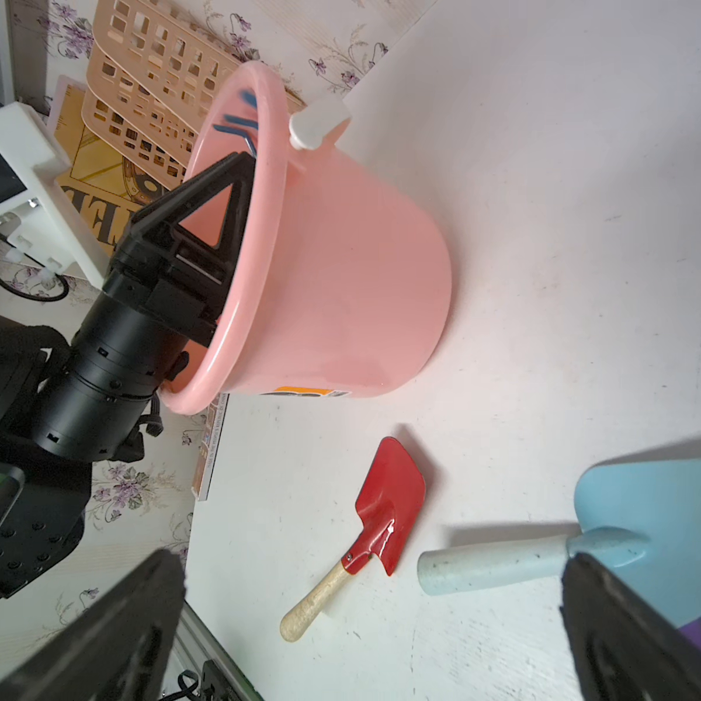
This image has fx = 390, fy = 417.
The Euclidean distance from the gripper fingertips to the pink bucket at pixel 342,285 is 16.9 centimetres.
